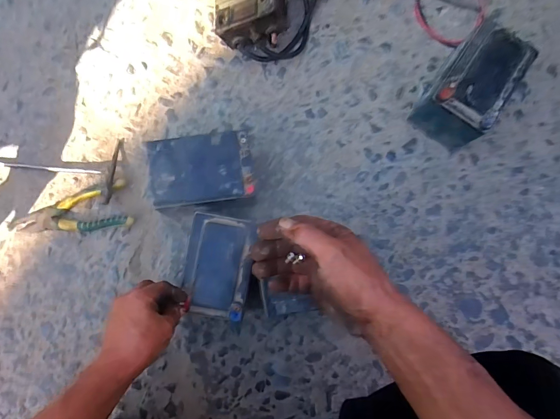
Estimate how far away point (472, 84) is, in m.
0.510
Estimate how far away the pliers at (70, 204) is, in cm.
59.0
